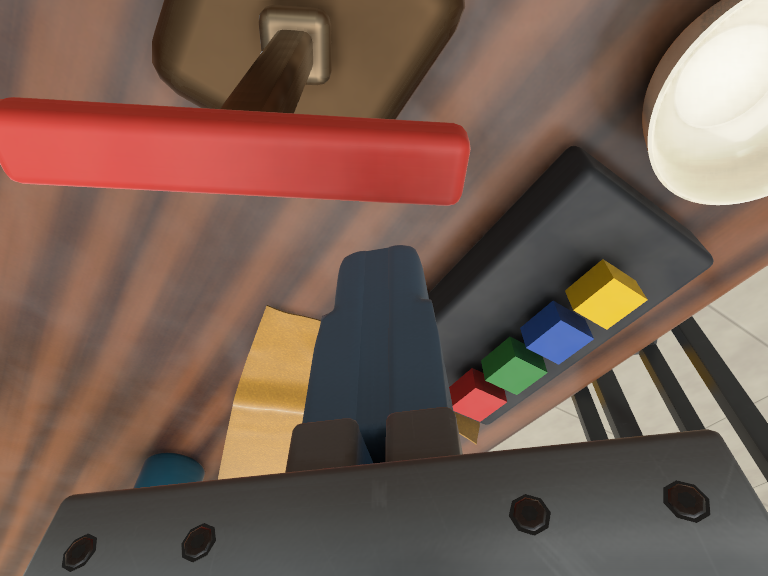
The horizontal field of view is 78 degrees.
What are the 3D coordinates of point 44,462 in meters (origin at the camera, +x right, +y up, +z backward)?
(-0.380, -0.195, -0.529)

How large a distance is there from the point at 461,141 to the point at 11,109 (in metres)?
0.108

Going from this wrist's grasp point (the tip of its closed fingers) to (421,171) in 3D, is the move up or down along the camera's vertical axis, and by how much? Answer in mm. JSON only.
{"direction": "up", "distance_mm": 33}

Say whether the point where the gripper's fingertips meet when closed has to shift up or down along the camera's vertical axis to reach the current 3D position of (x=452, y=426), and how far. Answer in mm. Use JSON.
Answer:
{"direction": "down", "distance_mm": 18}

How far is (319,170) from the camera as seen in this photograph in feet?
0.392

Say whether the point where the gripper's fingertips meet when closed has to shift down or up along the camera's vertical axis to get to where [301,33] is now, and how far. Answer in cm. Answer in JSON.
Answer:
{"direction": "up", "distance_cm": 10.7}

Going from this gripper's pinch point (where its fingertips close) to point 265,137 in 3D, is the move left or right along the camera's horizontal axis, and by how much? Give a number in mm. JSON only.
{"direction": "left", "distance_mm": 31}

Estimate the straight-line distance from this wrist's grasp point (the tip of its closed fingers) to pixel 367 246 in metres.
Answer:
0.207

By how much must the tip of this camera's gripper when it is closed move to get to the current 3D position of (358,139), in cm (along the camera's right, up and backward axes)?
(-0.8, 4.0, 1.6)

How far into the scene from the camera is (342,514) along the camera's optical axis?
62mm

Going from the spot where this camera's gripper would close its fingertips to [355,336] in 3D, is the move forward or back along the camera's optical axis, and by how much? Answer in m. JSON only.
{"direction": "back", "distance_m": 0.036}

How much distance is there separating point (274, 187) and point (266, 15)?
0.111 meters

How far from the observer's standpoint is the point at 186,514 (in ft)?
0.218

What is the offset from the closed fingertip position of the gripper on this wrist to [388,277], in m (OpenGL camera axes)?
(-0.001, 0.006, 0.023)

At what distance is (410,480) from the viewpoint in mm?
64

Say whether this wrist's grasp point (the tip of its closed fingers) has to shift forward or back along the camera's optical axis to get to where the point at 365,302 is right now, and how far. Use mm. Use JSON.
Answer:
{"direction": "back", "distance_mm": 27}

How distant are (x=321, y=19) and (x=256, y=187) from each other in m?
0.110

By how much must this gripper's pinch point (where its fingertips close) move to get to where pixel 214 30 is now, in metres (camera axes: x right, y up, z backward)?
(-0.077, 0.117, -0.076)

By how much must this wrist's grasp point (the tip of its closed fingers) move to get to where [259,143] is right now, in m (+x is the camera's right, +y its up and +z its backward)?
(-0.032, 0.039, 0.016)

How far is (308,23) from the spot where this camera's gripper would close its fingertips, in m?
0.132
